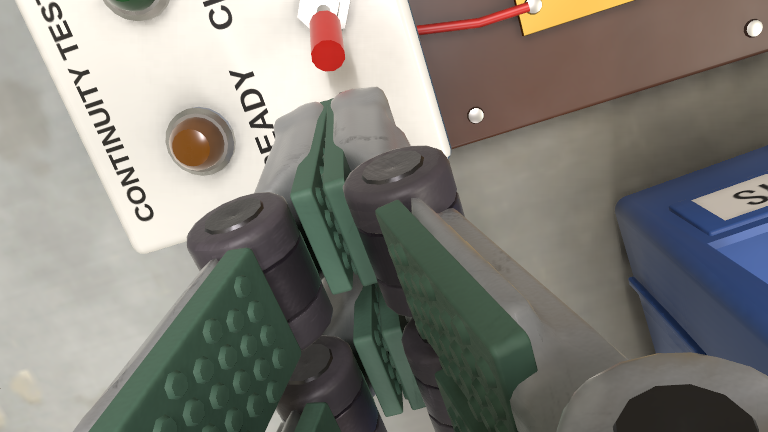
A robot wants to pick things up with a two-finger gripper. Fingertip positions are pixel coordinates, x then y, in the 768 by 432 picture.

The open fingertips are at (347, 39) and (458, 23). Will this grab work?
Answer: No

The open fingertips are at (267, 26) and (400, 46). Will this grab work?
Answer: Yes

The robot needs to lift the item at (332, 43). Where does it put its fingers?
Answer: [[279, 44], [388, 29]]

